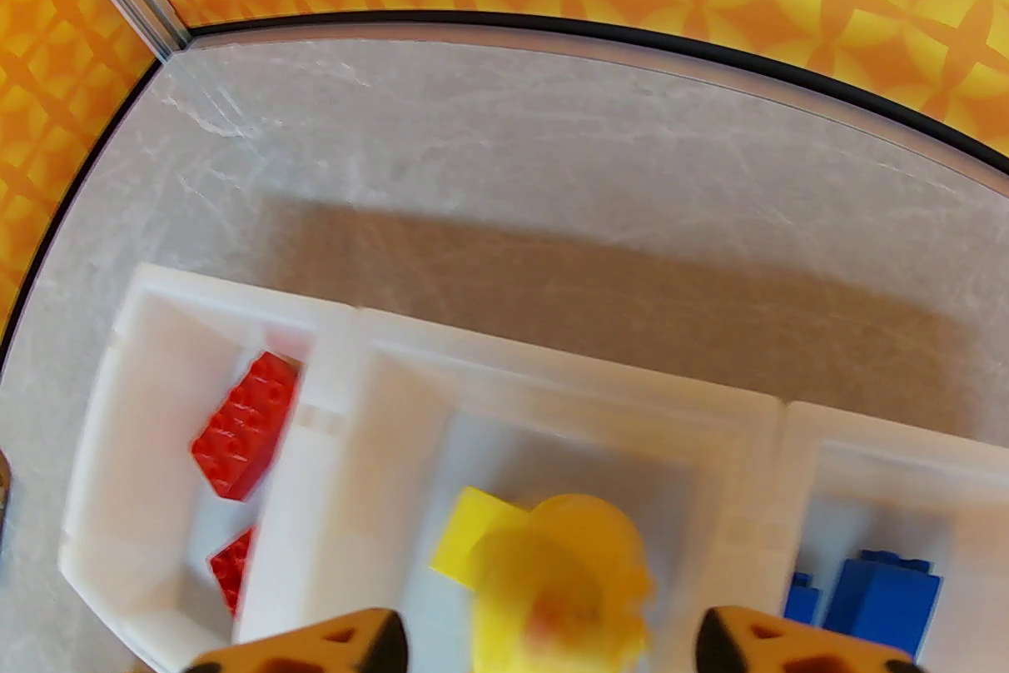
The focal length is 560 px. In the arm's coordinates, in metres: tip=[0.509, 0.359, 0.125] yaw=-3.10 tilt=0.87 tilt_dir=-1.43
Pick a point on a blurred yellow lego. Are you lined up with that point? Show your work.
Blurred yellow lego: pixel (557, 600)
Where the gripper would land if it went straight down: (568, 603)
Offset right in the picture: about -0.002 m
Offset up in the picture: about 0.001 m
Picture right, in the arm's axes = (cos(yaw), sin(yaw)) = (cos(-3.10), sin(-3.10)) = (-0.999, -0.042)
Picture up, in the arm's axes = (-sin(yaw), cos(yaw)) = (0.042, -0.999)
Move = offset right * picture right + offset up * picture up = -0.002 * (-0.999, -0.042) + 0.001 * (0.042, -0.999) = (0.002, -0.001) m
Target = tip + move = (0.509, 0.359) + (0.002, -0.001) = (0.511, 0.358) m
Length of the move = sqrt(0.002^2 + (-0.001)^2) = 0.002 m
Lined up (within 0.02 m)? 0.002 < 0.02, so yes
